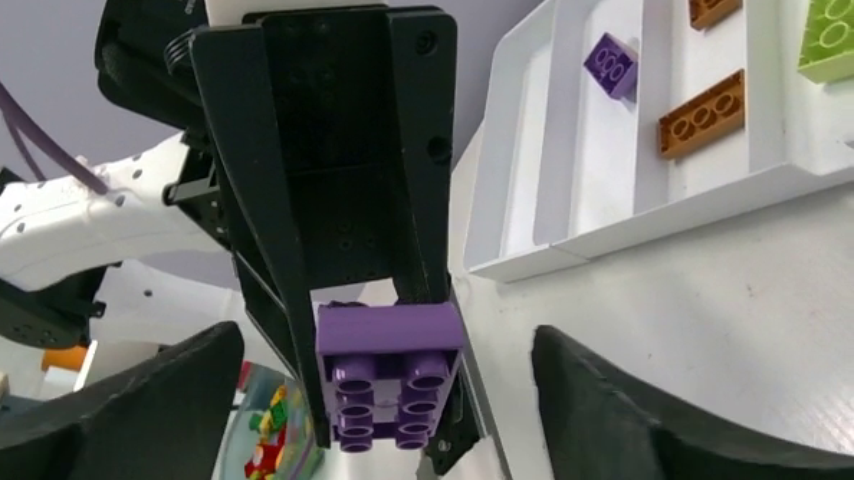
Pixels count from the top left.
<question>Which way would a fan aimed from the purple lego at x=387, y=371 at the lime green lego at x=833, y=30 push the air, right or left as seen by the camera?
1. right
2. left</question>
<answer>1</answer>
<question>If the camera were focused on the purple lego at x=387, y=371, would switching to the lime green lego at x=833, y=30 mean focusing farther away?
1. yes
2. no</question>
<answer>1</answer>
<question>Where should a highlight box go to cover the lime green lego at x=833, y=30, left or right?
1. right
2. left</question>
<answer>1</answer>
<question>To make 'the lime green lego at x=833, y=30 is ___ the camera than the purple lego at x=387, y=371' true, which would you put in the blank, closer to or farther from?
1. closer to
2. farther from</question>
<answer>2</answer>
